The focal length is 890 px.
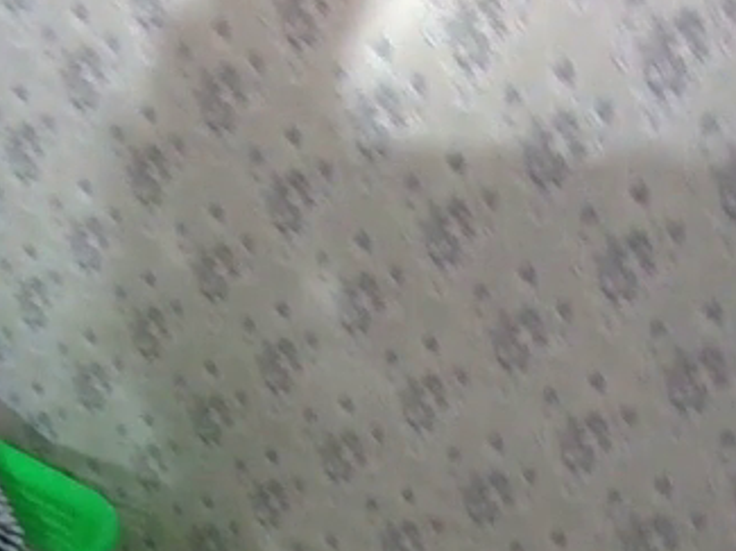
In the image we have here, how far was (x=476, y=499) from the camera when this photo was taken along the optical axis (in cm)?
65.5

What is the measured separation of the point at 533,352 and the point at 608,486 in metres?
0.110

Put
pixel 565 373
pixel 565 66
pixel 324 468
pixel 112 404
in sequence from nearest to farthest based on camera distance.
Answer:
pixel 565 66 < pixel 565 373 < pixel 324 468 < pixel 112 404

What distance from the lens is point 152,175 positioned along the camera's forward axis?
66.8 cm

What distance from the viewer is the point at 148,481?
2.494 feet

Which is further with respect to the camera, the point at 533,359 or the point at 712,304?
the point at 533,359

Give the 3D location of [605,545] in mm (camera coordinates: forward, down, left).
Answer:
(631, 194, -171)

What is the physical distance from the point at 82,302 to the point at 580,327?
401 mm

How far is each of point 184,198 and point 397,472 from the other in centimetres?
26.3

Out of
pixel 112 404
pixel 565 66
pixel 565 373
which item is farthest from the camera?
pixel 112 404

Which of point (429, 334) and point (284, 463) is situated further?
point (284, 463)

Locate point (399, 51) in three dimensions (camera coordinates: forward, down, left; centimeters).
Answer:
(58.0, -14.2, -1.9)

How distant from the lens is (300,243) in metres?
0.643

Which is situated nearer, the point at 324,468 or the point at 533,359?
the point at 533,359

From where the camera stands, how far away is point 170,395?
723 mm

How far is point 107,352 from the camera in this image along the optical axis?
2.405 ft

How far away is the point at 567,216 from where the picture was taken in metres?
0.574

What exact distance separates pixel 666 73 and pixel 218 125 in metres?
0.299

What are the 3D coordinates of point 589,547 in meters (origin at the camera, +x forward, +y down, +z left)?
(0.636, 0.198, -0.161)

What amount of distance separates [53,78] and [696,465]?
1.776ft

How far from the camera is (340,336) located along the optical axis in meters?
0.654

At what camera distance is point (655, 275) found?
56.7 centimetres

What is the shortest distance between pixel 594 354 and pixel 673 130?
0.151 m
